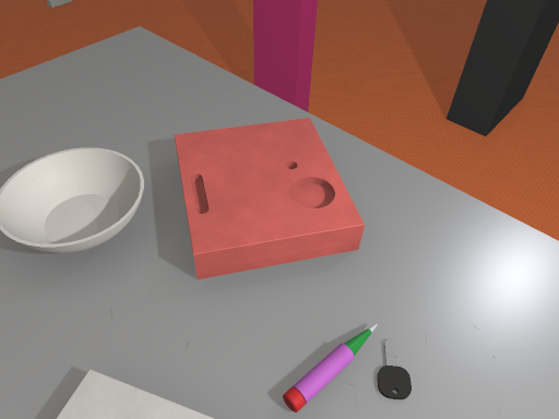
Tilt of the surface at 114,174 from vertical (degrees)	36
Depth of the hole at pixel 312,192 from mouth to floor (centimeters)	0.9
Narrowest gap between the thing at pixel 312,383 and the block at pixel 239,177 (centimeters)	7.8
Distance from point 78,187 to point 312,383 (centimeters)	29.3
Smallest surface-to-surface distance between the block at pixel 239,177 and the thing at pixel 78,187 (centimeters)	3.3
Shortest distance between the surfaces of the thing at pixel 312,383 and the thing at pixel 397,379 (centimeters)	1.2
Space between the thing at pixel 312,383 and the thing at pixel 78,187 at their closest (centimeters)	18.7
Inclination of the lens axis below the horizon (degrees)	46
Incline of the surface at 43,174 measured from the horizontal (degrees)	62
